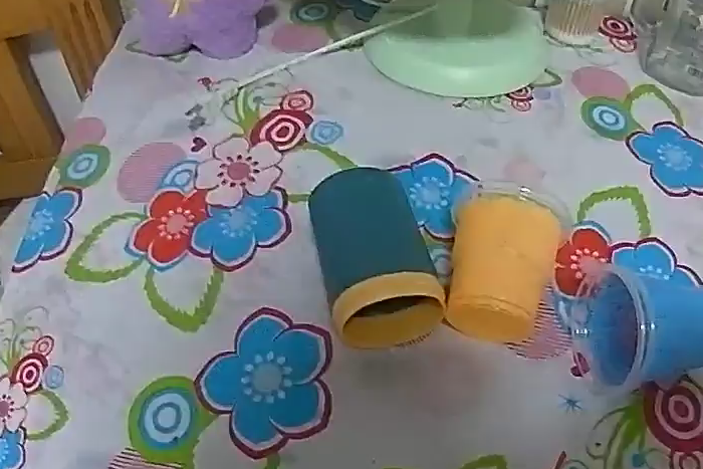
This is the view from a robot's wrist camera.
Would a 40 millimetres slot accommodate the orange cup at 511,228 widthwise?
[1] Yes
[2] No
2
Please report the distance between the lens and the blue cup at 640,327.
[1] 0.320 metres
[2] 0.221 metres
1
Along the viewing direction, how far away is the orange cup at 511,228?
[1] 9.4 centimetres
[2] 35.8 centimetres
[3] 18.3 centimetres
2
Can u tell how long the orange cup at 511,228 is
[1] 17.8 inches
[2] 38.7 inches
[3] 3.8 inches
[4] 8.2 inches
3
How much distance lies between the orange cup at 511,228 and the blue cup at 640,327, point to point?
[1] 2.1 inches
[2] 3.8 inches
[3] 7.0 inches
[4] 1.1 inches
2
